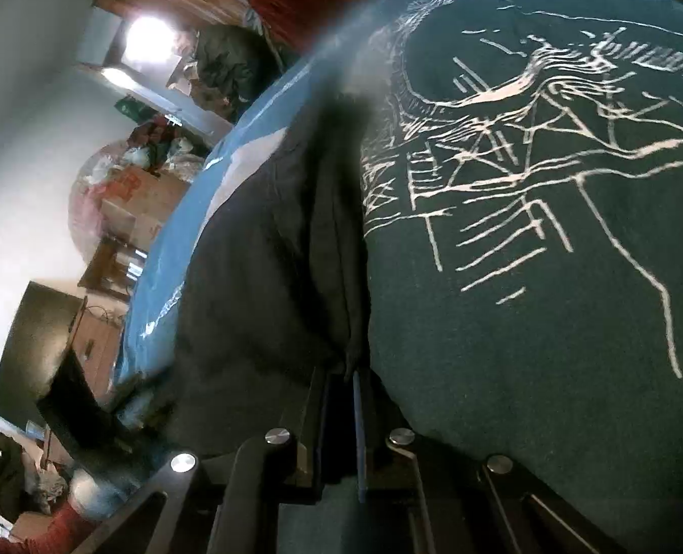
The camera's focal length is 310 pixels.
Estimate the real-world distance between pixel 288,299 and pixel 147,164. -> 235.5 centimetres.
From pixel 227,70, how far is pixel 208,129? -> 110.7 centimetres.
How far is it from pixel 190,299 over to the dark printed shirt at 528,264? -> 18.3 centimetres.
